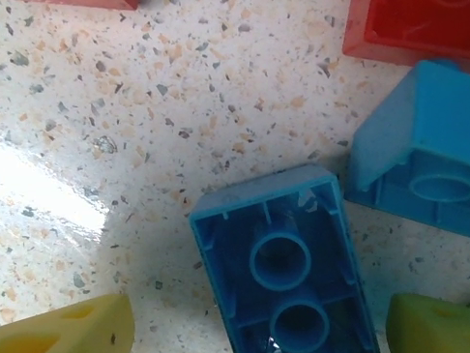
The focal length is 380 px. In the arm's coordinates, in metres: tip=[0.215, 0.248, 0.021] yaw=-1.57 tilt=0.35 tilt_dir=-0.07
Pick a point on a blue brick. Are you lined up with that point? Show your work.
Blue brick: at (275, 264)
Going straight down, the gripper lands at: (259, 312)
Offset right in the picture: about 0.004 m
Offset up in the picture: about 0.012 m
Picture right, in the arm's axes = (cos(yaw), sin(yaw)) = (cos(-1.57), sin(-1.57)) = (0.001, -1.000)
Picture up, in the arm's axes = (-sin(yaw), cos(yaw)) = (1.000, 0.001)
Move = offset right * picture right + offset up * picture up = 0.004 * (0.001, -1.000) + 0.012 * (1.000, 0.001) = (0.012, -0.004) m
Target = tip + move = (0.215, 0.248) + (0.012, -0.004) = (0.227, 0.244) m
Length of the move = sqrt(0.012^2 + (-0.004)^2) = 0.013 m
Lined up (within 0.02 m)? 0.013 < 0.02, so yes
